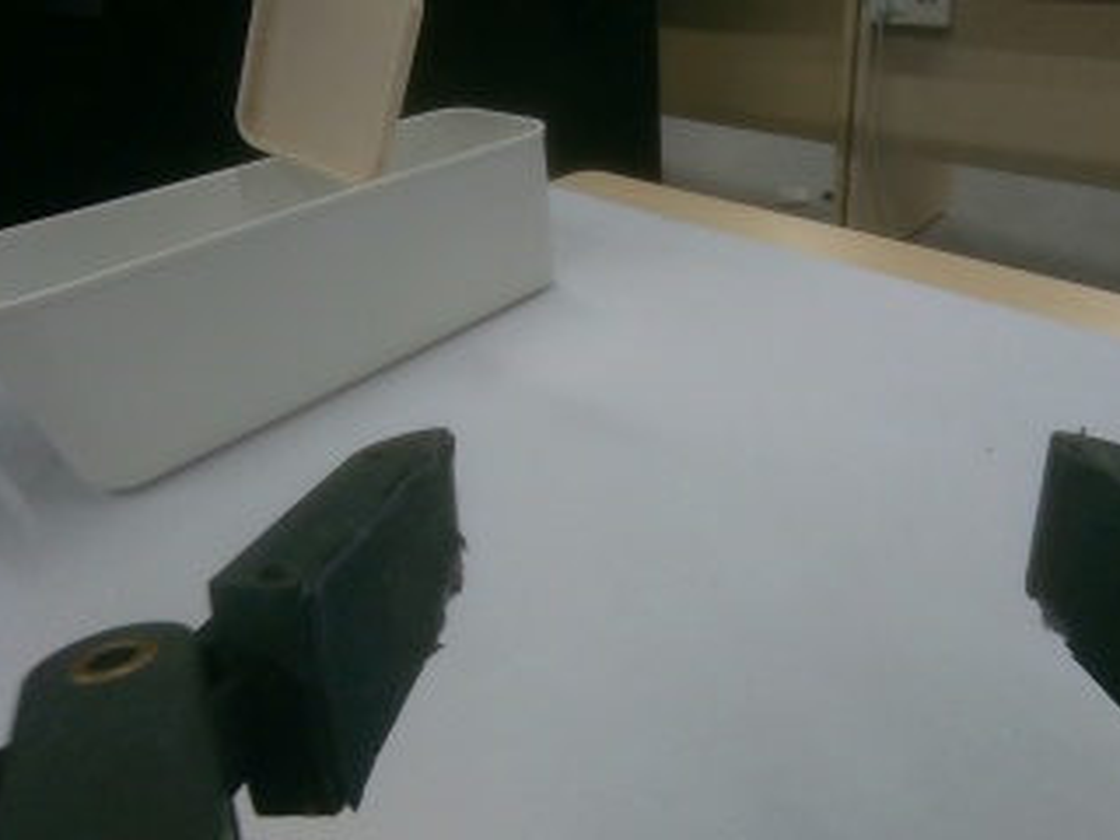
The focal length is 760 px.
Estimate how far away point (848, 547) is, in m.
0.27
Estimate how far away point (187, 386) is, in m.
0.32
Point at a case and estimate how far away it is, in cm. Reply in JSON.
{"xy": [327, 82], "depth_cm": 37.0}
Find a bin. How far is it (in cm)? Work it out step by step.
Position in the image: (232, 299)
Edge pixels: (0, 377), (547, 227)
Size in the image = √((547 − 0)² + (377 − 227)²) = 567 px
Physical size ≈ 24.8 cm
Depth = focal length × physical size / size in the image = 760 × 24.8 / 567 = 33.2 cm
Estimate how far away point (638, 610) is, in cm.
25.6
